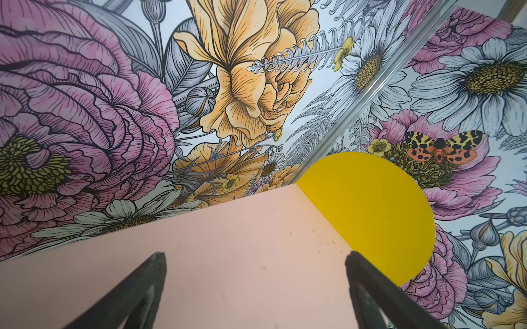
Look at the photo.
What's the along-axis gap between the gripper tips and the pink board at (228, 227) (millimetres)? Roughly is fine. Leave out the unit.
73
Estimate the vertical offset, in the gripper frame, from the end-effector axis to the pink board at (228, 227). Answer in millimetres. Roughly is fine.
down 51
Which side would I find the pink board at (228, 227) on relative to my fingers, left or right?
left
